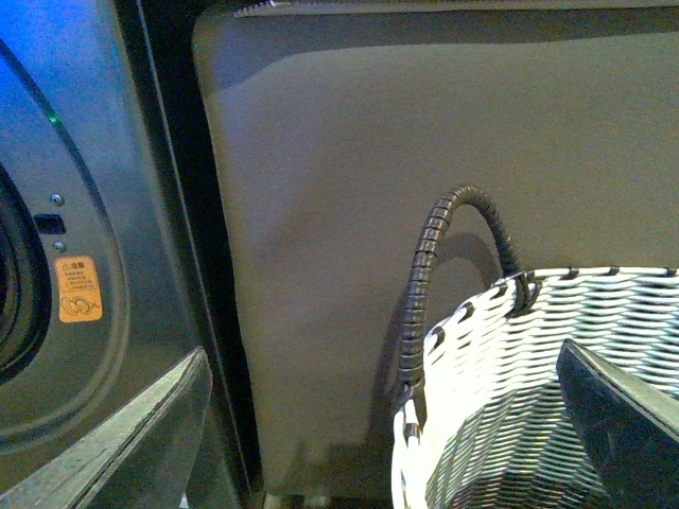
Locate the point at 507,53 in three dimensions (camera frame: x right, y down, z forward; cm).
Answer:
(9.7, -12.0, 24.3)

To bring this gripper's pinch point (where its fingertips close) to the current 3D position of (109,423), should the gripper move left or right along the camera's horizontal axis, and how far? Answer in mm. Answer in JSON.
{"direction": "left", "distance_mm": 49}

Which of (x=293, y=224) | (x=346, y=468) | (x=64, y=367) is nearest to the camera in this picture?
(x=293, y=224)

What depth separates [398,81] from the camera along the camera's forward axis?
0.831 feet

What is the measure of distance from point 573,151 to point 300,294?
8.53 inches

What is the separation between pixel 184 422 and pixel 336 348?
10.98 inches

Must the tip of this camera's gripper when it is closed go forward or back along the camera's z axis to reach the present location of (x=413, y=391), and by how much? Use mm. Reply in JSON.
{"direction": "forward", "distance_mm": 93}

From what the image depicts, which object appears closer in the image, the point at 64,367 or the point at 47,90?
the point at 47,90

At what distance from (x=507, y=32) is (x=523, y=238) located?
0.442ft

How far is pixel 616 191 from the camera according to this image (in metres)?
0.280

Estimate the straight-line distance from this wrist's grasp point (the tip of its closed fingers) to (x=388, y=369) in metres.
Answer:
0.279

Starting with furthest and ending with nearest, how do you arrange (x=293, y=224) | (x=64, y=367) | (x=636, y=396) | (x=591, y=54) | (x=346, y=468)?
(x=346, y=468) > (x=64, y=367) > (x=293, y=224) > (x=591, y=54) > (x=636, y=396)

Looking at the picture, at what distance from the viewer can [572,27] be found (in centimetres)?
23.6

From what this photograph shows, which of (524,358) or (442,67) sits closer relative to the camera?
(442,67)

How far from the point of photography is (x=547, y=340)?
0.326 metres

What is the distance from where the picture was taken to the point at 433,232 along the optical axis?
0.202 metres

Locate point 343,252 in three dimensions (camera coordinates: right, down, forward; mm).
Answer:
(2, -5, 315)

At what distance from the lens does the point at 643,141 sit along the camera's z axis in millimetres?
263

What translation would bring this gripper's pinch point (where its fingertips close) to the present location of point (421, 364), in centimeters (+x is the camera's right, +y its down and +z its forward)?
(3.0, 2.6, 9.6)

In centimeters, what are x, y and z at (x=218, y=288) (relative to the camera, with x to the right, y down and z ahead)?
(-10.3, 2.5, 35.7)

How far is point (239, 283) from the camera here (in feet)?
1.125

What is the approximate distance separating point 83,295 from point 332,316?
19.6cm

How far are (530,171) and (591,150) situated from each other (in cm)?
3.8

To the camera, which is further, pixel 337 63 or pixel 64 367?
pixel 64 367

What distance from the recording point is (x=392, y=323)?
0.343 m

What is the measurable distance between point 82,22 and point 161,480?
0.248 meters

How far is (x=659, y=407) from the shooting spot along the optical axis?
0.236 feet
